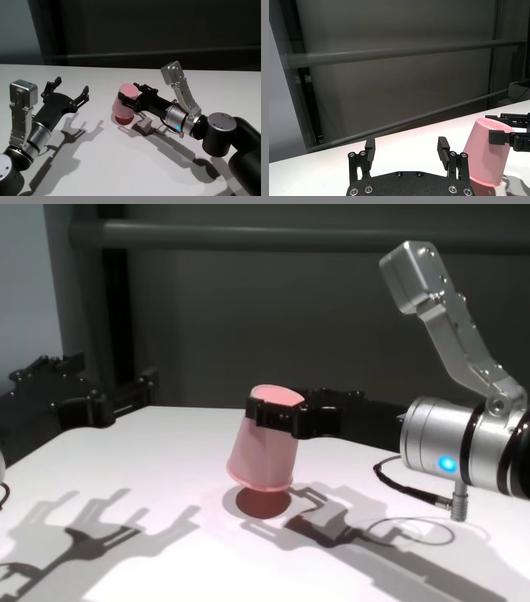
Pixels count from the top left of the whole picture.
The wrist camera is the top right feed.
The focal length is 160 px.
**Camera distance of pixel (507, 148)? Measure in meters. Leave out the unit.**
0.22

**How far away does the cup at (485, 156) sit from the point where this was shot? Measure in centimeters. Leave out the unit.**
22

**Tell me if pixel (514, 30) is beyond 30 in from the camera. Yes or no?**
yes

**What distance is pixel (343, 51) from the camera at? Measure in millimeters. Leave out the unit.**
586

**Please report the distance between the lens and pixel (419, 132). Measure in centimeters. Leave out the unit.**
47

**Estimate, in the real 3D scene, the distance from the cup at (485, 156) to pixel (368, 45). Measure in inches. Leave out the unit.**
30

